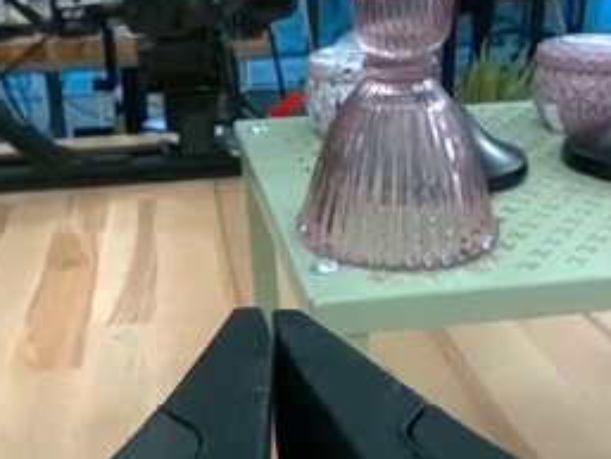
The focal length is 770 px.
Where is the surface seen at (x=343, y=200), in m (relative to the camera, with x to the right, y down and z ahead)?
(0.011, -0.009, 0.254)

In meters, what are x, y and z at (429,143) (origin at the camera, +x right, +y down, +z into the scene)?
(0.038, -0.027, 0.249)

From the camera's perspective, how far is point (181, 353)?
45.8cm

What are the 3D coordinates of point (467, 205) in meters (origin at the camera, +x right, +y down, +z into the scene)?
(0.051, -0.008, 0.255)

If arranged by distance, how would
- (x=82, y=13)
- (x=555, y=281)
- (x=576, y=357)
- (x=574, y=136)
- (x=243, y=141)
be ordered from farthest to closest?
(x=82, y=13) > (x=576, y=357) > (x=243, y=141) > (x=574, y=136) > (x=555, y=281)

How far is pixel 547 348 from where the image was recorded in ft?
1.541

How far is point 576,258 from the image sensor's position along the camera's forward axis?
258 mm

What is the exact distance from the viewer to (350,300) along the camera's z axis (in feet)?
0.758

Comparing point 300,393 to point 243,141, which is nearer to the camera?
point 300,393

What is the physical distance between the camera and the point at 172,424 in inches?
2.77

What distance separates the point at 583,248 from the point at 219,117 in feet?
1.765

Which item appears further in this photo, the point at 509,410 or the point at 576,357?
the point at 576,357

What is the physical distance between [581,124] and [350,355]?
31.4 centimetres

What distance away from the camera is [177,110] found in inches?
29.47

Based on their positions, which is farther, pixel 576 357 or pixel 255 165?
pixel 576 357

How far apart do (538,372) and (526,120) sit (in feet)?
0.456

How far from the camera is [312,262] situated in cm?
25.5

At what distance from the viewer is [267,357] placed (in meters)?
0.089

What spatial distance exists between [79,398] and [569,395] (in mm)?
261

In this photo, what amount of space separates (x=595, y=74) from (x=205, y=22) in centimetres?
28.5

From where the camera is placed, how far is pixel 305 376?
84 millimetres

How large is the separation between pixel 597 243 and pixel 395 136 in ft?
0.258

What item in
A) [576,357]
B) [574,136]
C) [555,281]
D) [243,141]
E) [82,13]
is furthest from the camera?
[82,13]
